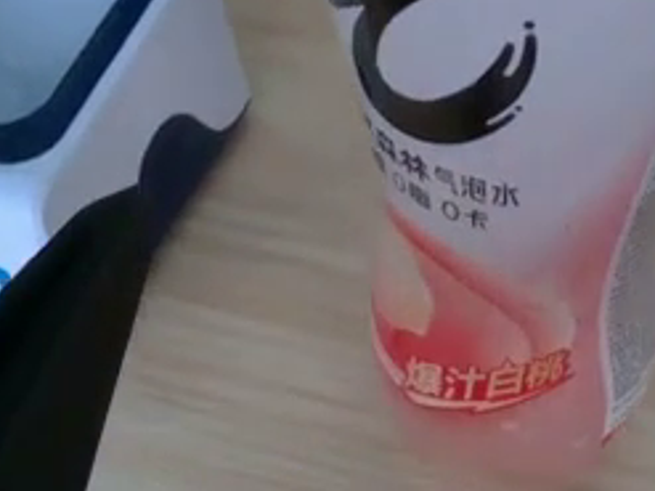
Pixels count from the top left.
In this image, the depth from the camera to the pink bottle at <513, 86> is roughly 0.11 meters.
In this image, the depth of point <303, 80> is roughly 0.31 meters.
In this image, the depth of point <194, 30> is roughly 0.26 meters.
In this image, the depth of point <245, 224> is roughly 0.27 meters.
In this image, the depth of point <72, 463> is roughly 0.10 meters.
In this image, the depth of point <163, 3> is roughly 0.24 meters.
